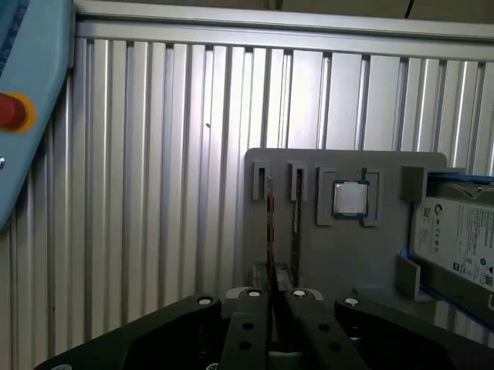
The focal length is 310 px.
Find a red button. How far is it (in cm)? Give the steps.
Location: (12, 109)
Opposite edges: (13, 97), (13, 128)
Span in pixels = 128 − 97 = 31 px
Real span ≈ 2.7 cm
Distance from the camera = focal length × real span / span in pixels = 310 × 2.7 / 31 = 27.0 cm
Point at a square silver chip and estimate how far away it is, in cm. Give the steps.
Location: (350, 193)
Opposite edges: (350, 181), (350, 216)
Span in pixels = 216 − 181 = 35 px
Real span ≈ 3.5 cm
Distance from the camera = focal length × real span / span in pixels = 310 × 3.5 / 35 = 31.0 cm
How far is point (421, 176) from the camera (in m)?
0.274
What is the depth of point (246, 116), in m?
0.310
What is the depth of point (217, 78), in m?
0.306
